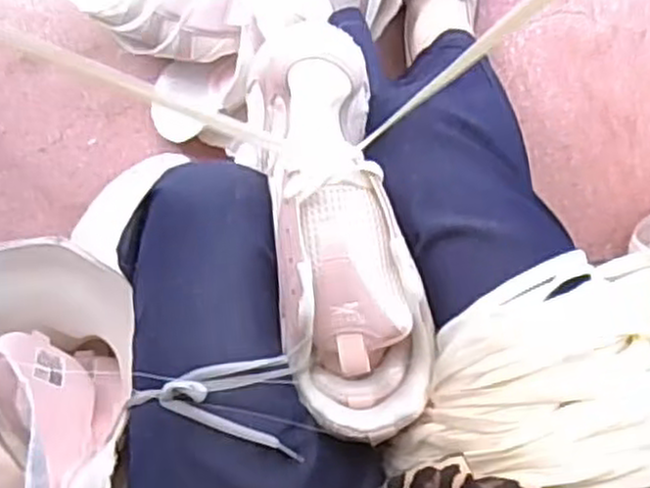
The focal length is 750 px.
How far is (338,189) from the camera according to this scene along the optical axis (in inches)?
16.80

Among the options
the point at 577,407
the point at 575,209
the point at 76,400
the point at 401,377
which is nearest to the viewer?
the point at 577,407

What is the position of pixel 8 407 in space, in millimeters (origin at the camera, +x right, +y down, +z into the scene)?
(-184, 95, 426)

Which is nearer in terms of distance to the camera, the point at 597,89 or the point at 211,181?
the point at 211,181

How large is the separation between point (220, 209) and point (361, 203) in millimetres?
86

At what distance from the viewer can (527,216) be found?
1.524ft

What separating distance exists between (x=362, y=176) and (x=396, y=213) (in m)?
0.032

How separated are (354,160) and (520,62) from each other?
1.751ft

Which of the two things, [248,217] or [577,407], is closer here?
[577,407]

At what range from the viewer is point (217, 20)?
82.5 cm

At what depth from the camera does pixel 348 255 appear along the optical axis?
42.1cm

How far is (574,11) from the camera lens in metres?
0.902

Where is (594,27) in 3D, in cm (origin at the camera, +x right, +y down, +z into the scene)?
(31.7, -25.4, 90.1)

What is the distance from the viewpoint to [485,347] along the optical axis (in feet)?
1.363

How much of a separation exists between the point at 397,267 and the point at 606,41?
2.009ft

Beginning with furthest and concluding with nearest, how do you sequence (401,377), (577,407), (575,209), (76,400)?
(575,209) → (76,400) → (401,377) → (577,407)

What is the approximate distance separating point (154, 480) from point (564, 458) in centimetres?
22.2

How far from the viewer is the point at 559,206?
34.35 inches

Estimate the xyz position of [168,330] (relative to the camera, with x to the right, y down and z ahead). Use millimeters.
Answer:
(-92, 51, 439)

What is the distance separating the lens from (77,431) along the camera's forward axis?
20.20 inches

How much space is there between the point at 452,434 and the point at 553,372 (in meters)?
0.065

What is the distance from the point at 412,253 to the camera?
0.442 metres

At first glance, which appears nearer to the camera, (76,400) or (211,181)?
(211,181)
